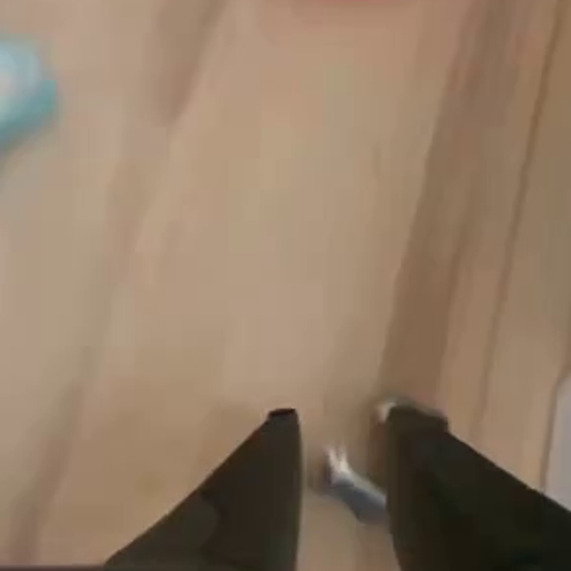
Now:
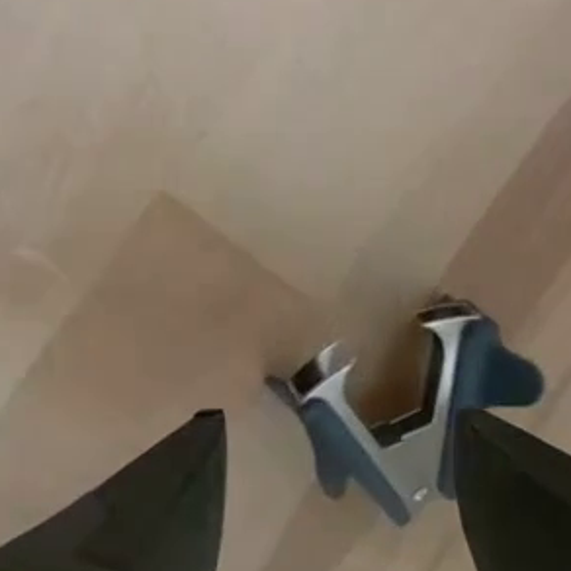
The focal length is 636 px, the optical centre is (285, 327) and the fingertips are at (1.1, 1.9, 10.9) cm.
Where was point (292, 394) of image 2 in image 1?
[322, 485]
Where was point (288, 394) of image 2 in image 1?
[320, 486]
